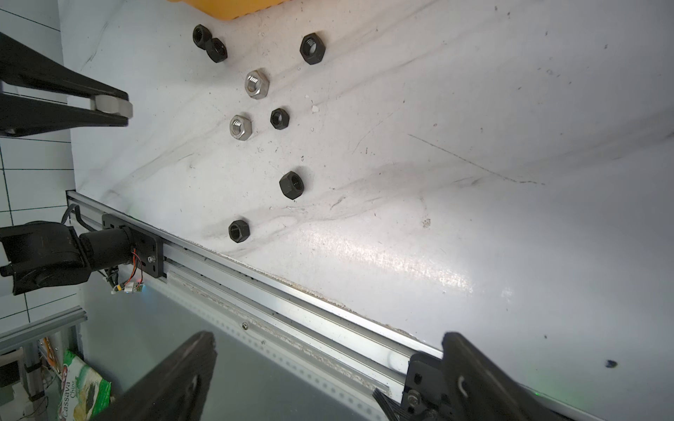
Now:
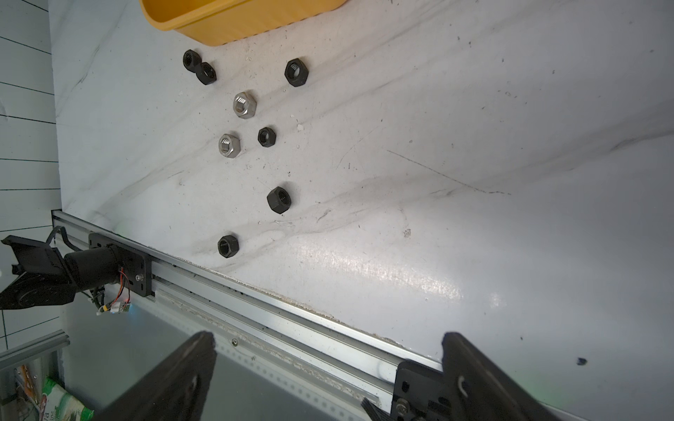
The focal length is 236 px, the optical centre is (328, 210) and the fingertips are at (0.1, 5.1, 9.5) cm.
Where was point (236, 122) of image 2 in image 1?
[248, 103]
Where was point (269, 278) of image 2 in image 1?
[280, 264]
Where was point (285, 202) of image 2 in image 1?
[298, 187]
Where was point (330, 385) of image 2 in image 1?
[340, 372]
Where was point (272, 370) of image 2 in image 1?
[282, 354]
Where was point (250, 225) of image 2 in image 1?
[262, 210]
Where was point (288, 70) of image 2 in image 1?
[303, 46]
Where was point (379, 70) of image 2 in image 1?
[403, 45]
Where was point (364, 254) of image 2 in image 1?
[380, 243]
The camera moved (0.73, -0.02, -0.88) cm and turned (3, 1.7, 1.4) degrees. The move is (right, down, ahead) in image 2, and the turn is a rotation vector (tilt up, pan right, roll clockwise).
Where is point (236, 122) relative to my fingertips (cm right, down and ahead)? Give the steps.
Same point in image 1: (248, 103)
Lens distortion: small
Corrected for the turn = (248, 103) rotated by (-3, -1.7, -1.4) degrees = (240, 119)
Shift in x = 240 - 236 = 4 px, too small to triangulate
Depth ≈ 28.7 cm
Right of the camera ≈ -11.2 cm
Down from the camera ≈ -10.0 cm
From the fingertips = (right, down, depth) - fingertips = (-11.2, -10.0, 28.7) - (0.1, 5.1, 9.5) = (-11.3, -15.1, 19.2) cm
Would the fingertips close on that exact spot? no
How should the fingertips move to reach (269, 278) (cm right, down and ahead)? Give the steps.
Same point in image 1: (280, 264)
Lens distortion: small
Corrected for the turn = (280, 264) rotated by (-3, -1.7, -1.4) degrees = (273, 279)
Shift in x = 273 - 269 = 4 px, too small to triangulate
Depth ≈ 28.7 cm
Right of the camera ≈ -7.2 cm
Down from the camera ≈ 7.7 cm
From the fingertips = (right, down, depth) - fingertips = (-7.2, 7.7, 28.7) - (0.1, 5.1, 9.5) = (-7.3, 2.6, 19.2) cm
Would the fingertips close on that exact spot? no
